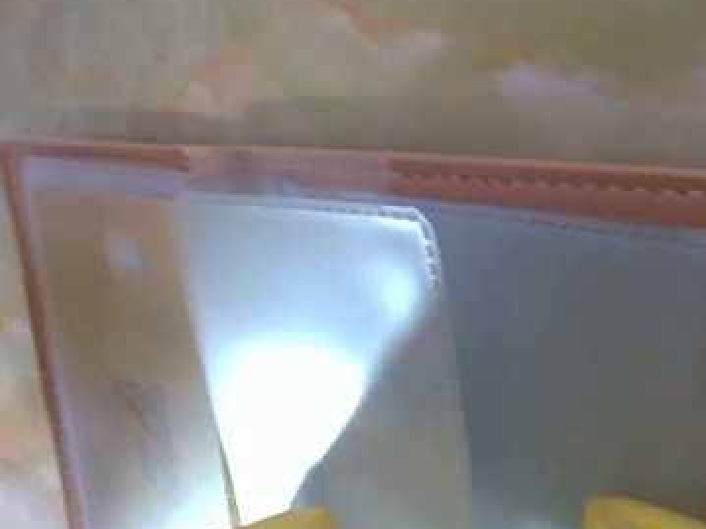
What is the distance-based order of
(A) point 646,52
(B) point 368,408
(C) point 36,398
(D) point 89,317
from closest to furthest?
1. (A) point 646,52
2. (B) point 368,408
3. (D) point 89,317
4. (C) point 36,398

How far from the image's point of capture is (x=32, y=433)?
207mm

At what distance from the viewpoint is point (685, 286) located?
0.08m

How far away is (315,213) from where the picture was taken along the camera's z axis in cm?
11.2

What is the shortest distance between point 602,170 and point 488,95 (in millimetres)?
19

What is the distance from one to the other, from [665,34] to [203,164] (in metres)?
0.08

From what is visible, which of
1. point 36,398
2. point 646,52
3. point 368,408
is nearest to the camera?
point 646,52

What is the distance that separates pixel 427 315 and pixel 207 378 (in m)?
0.05

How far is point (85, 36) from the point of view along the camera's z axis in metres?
0.15

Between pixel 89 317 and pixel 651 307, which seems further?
pixel 89 317

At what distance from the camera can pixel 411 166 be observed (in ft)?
0.34

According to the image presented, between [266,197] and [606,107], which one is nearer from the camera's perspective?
[606,107]

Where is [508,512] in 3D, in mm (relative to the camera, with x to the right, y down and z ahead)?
(21, 33, 102)

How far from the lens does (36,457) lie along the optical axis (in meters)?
0.21

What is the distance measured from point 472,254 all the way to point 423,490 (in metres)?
0.04

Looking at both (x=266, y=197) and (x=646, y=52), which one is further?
(x=266, y=197)

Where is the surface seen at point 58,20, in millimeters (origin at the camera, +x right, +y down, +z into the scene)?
(-59, -49, 160)

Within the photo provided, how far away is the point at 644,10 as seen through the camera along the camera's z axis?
0.263 feet

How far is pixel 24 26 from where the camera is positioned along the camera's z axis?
16.9cm

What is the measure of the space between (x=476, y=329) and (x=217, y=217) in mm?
50

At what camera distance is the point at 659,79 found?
81 millimetres

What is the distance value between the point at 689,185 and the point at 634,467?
34 millimetres

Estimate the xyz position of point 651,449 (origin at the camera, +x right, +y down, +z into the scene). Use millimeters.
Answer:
(35, 22, 86)
